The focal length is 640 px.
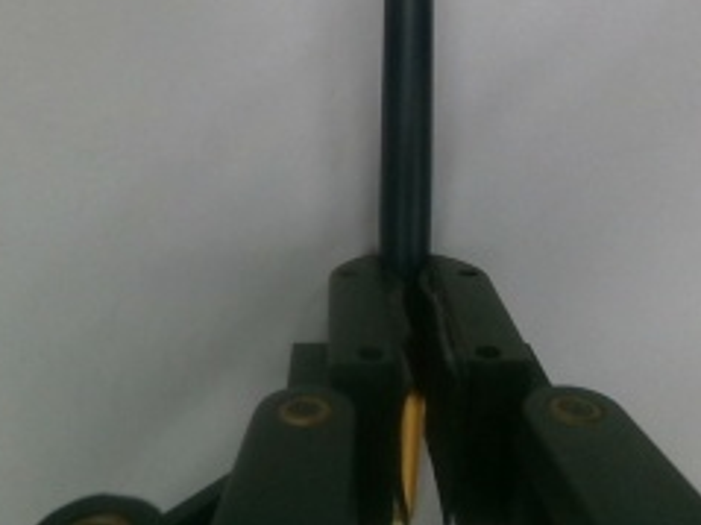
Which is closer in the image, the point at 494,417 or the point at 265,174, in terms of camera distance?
the point at 494,417

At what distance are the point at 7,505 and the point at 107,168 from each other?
60 mm

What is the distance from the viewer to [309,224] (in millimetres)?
108

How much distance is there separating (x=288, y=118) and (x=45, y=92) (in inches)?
1.51

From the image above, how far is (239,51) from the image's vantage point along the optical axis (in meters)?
0.10

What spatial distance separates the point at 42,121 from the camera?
0.328 feet

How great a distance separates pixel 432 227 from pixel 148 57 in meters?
0.05

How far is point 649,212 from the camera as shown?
0.12 m

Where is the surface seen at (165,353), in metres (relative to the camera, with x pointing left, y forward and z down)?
(0.031, 0.107, 0.015)

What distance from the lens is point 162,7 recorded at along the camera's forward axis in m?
0.10

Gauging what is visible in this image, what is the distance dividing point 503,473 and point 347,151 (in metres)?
0.06

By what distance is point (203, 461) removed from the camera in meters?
0.11

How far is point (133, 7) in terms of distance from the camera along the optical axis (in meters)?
0.10

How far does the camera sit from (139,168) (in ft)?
0.34

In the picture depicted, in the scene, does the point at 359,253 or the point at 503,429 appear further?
the point at 359,253

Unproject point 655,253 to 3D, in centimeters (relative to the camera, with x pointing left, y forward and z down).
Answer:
(-5.6, 11.8, -0.2)
